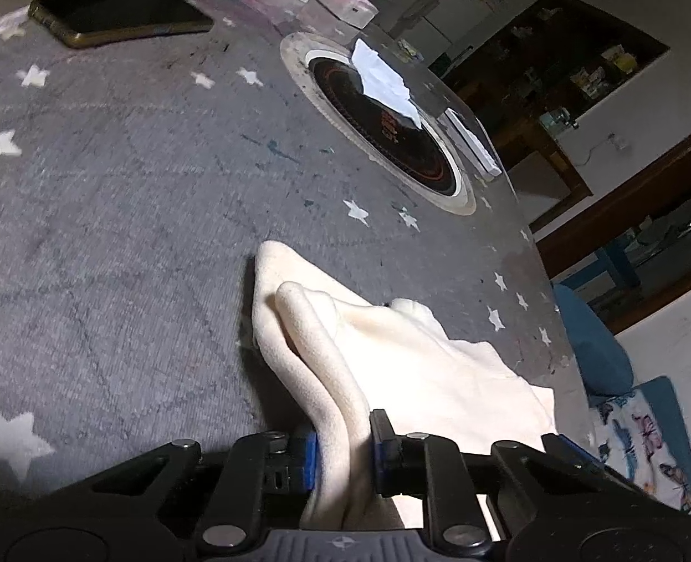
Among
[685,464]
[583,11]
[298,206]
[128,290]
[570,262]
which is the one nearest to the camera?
[128,290]

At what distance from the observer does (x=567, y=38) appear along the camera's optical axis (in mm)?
3126

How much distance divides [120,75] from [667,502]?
1802mm

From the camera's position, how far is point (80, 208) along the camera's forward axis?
5.87 inches

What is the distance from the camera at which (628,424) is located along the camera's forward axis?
48.78 inches

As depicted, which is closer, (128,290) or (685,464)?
(128,290)

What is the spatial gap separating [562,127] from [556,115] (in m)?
0.107

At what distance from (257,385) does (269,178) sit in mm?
136

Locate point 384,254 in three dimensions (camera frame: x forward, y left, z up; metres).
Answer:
(0.288, -0.027, 0.019)

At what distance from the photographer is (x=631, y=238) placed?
3.067 meters

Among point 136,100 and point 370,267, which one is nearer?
point 136,100

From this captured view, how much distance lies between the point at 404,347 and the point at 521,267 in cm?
36.5

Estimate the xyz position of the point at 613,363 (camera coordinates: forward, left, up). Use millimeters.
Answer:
(1291, -1008, -286)

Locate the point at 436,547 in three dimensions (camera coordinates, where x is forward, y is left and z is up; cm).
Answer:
(5.5, -1.5, -4.3)

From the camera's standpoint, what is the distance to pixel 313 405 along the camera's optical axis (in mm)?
140

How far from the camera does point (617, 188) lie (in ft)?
6.955

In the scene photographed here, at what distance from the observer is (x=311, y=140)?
0.312m

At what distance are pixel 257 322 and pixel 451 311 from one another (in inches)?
7.39

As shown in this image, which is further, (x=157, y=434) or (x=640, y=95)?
(x=640, y=95)

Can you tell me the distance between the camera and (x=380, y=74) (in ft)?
1.860

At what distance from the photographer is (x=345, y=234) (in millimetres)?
269

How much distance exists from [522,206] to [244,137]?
9.468 feet

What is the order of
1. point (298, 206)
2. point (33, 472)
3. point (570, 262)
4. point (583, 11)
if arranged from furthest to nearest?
1. point (583, 11)
2. point (570, 262)
3. point (298, 206)
4. point (33, 472)
